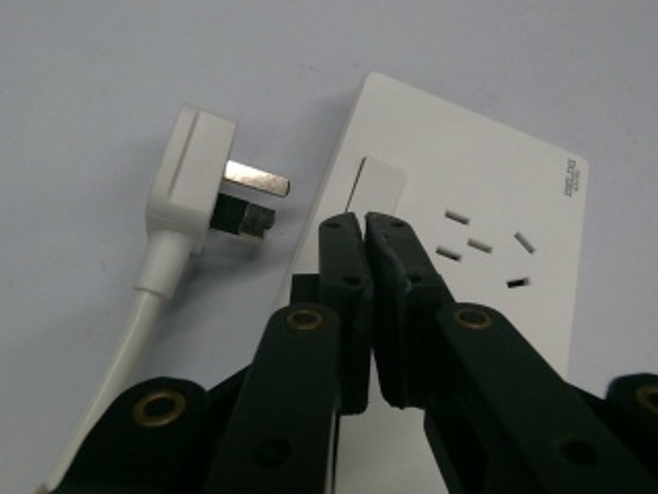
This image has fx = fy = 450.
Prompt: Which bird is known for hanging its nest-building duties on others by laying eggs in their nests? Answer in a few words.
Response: The cuckoo

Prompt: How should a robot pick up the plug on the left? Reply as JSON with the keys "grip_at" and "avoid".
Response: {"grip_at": "the white plastic body", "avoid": "pulling on the cord or squeezing the metal prongs"}

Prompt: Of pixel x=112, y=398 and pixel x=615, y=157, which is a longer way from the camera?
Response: It would be pixel x=615, y=157.

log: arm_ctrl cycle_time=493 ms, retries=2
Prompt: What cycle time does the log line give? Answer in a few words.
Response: 493 ms

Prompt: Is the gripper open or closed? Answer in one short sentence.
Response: The gripper is closed, or very nearly so.

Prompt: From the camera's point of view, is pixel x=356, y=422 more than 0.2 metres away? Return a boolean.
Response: False

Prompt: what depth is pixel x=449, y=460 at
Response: Roughly 0.069 metres.

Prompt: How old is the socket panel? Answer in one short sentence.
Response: I can't tell its age from the photo.

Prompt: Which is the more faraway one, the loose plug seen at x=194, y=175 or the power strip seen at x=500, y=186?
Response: Looks like the power strip.

